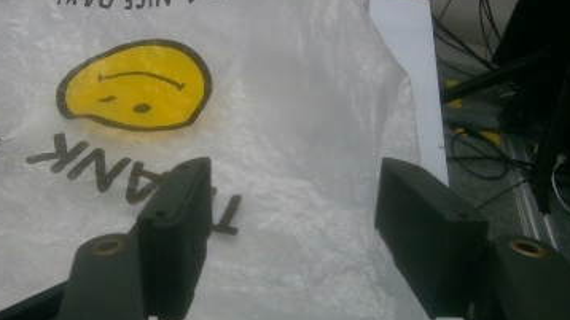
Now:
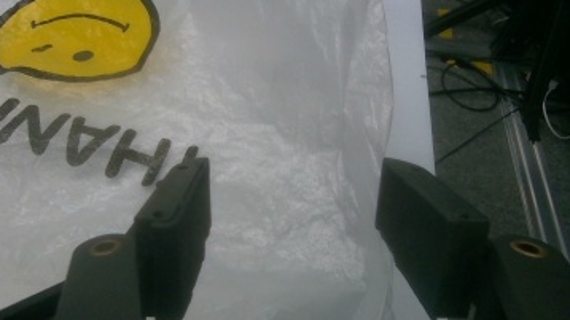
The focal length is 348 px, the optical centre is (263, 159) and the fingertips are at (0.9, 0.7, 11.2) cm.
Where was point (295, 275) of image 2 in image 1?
out of view
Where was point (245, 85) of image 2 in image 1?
[286, 144]
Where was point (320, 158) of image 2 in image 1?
[353, 214]
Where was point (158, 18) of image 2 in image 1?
[211, 81]
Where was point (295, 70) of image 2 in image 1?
[331, 135]
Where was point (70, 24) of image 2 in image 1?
[132, 80]
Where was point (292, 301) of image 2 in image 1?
out of view
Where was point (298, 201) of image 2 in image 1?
[332, 251]
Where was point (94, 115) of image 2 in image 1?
[152, 161]
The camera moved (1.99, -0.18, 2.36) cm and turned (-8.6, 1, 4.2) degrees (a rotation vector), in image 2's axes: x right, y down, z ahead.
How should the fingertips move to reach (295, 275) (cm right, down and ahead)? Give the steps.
Same point in image 1: out of view, so can't triangulate
Estimated depth ≈ 15.0 cm
Right of the camera = (x - centre x) × depth / focal length = (295 - 263) × 15.0 / 348 = 1.4 cm
Down from the camera = (y - centre y) × depth / focal length = (275 - 159) × 15.0 / 348 = 5.0 cm
From the fingertips = (right, down, depth) - fingertips = (1.4, 5.0, 15.0) - (0.9, 0.7, 11.2) = (0.5, 4.3, 3.8) cm
Between the fingers? no
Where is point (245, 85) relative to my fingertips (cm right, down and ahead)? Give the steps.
Same point in image 1: (286, 144)
Lens distortion: small
Corrected for the turn = (286, 144) rotated by (8.6, -1, -4.2) degrees = (277, 90)
Disparity in x = 277 - 245 = 32 px
Pixels from centre = 277 - 263 = 14 px
Depth = (focal length × move right - pixels from centre × move ahead) / disparity = (348 × 1.99 - 14 × 2.36) / 32 = (692.52 - 33.04) / 32 = 659.48 / 32 = 20.6 cm
Right of the camera = (x - centre x) × depth / focal length = (245 - 263) × 20.6 / 348 = -1.1 cm
Down from the camera = (y - centre y) × depth / focal length = (85 - 159) × 20.6 / 348 = -4.4 cm
From the fingertips = (right, down, depth) - fingertips = (-1.1, -4.4, 20.6) - (0.9, 0.7, 11.2) = (-2.0, -5.1, 9.4) cm
Between the fingers? no
